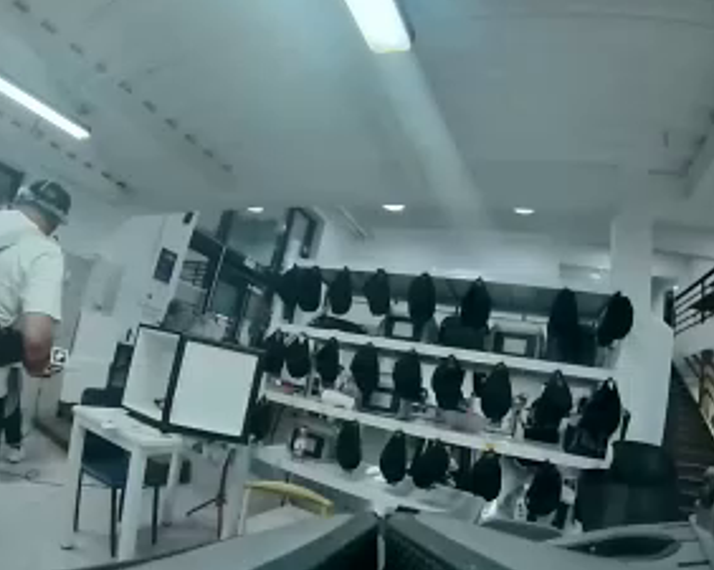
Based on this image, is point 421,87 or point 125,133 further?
point 125,133

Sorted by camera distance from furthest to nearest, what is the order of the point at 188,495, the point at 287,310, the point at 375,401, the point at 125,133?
the point at 125,133, the point at 188,495, the point at 287,310, the point at 375,401

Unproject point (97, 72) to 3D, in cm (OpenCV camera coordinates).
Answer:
(-181.9, -153.9, 228.2)

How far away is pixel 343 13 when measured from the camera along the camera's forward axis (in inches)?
67.05

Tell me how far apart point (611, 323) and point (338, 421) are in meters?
1.57

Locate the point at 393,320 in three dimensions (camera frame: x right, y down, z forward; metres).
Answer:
(0.206, 0.197, 2.119)

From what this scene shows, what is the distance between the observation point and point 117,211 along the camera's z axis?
4.32m

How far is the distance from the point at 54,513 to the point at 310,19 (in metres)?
3.09

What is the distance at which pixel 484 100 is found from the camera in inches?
80.38

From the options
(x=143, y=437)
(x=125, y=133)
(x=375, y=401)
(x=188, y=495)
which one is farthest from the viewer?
(x=125, y=133)

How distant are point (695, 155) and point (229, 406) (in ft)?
9.68

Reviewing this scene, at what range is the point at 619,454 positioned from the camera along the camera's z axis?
1.20 meters

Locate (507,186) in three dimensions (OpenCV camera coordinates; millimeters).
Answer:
(1107, -751, 2706)

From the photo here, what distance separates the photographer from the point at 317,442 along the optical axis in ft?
7.05

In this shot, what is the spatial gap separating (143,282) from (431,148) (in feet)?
13.03

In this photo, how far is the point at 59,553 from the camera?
4.428 feet

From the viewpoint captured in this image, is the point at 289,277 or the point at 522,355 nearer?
the point at 522,355

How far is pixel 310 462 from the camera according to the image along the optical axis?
2.03 meters

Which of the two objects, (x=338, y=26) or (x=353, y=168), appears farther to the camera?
(x=353, y=168)

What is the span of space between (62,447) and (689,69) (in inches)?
199.34

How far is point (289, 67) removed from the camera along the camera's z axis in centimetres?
212.4

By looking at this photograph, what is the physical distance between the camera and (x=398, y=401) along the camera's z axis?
6.645 ft

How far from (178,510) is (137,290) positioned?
3.16 meters
